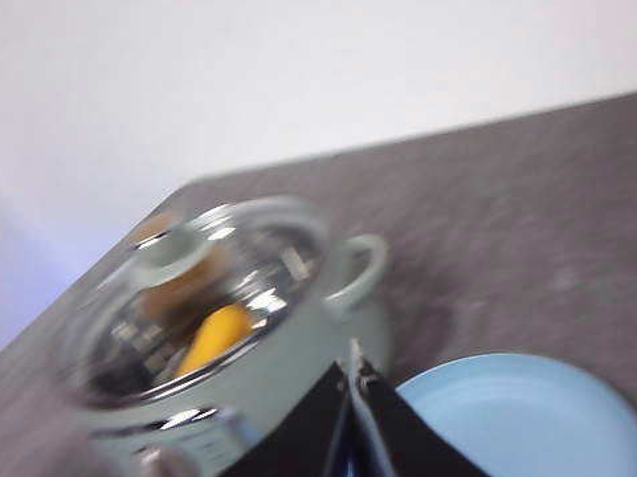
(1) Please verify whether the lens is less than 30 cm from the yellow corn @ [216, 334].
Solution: nope
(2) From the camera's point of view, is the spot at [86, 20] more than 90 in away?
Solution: nope
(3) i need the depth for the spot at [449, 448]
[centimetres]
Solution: 9.0 cm from the camera.
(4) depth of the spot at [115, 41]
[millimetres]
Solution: About 993 mm.
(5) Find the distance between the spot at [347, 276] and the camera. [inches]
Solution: 16.8 in, roughly.
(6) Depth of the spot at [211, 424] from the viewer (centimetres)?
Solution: Around 37.0 cm.
